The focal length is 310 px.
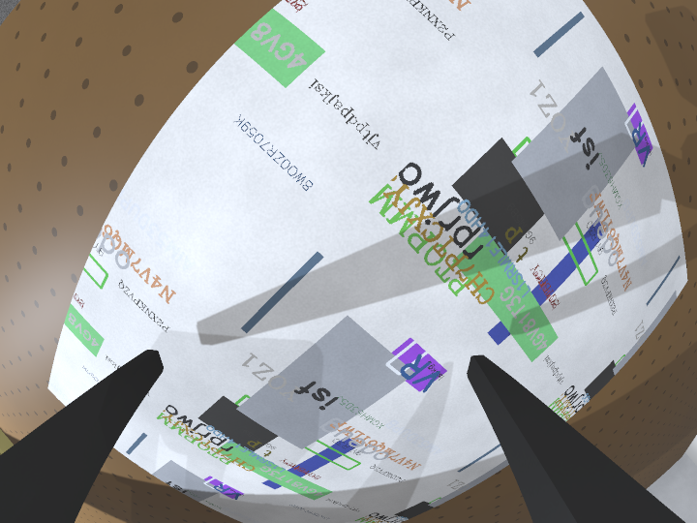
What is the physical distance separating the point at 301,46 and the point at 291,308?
73 mm

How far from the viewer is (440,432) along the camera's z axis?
0.360 ft

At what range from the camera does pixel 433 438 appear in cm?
11.1

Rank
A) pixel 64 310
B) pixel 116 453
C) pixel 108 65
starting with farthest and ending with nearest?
pixel 116 453
pixel 64 310
pixel 108 65

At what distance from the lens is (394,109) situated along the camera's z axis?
7.2cm

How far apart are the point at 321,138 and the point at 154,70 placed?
0.056 meters

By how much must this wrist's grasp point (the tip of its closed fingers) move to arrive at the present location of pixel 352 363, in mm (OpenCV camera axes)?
(13, 2, 12)

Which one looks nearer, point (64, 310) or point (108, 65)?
point (108, 65)

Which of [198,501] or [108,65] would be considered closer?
[108,65]

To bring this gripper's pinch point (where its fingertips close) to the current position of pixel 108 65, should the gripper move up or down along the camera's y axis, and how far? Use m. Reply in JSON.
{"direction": "up", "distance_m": 0.093}

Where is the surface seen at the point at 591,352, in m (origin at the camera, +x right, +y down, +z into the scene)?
(0.109, 0.040, 0.103)

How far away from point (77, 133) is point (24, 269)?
0.070 m

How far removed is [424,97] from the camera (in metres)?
0.071

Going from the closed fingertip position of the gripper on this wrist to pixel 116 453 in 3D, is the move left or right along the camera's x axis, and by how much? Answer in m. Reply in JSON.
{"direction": "left", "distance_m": 0.121}

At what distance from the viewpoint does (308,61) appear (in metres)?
0.067

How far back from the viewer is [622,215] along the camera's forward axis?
0.083 metres

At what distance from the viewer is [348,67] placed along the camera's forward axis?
0.068 metres

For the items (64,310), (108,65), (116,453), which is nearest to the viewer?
(108,65)

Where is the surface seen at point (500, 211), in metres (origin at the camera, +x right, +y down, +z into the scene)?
(0.045, -0.015, 0.082)

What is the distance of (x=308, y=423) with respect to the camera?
0.342ft

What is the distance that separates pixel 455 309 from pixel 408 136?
0.175 ft

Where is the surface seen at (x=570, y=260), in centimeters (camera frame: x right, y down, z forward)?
(7.7, -0.1, 8.8)

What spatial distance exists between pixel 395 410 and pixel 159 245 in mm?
98

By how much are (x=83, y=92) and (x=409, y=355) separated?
0.462 feet

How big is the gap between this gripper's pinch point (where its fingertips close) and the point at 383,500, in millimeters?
109

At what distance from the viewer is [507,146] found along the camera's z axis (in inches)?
2.97
